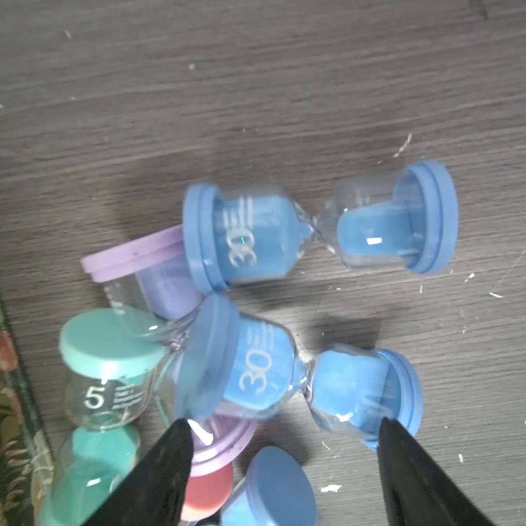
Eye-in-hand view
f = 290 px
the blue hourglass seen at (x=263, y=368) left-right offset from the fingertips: left by 1.4 cm
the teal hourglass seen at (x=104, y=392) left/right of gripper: left
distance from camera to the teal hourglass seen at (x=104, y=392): 13.4 cm
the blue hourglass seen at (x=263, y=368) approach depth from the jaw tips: 2.4 cm
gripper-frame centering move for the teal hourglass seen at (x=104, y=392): left by 8.8 cm and down by 2.1 cm
